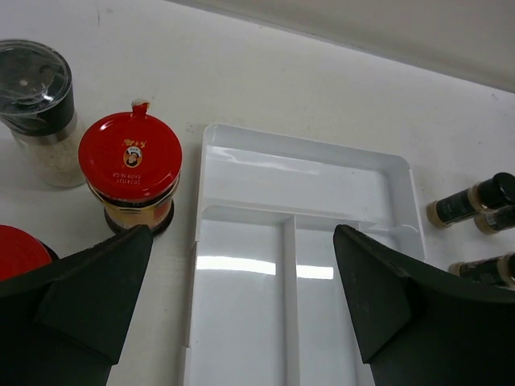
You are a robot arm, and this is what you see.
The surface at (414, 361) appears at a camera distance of 7.8 centimeters.
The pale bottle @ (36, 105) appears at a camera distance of 20.7 centimeters.
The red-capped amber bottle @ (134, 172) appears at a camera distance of 20.3 centimeters.
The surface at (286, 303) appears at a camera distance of 33.5 centimeters.
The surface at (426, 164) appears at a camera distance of 47.4 centimeters.
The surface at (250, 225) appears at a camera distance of 35.4 centimeters.
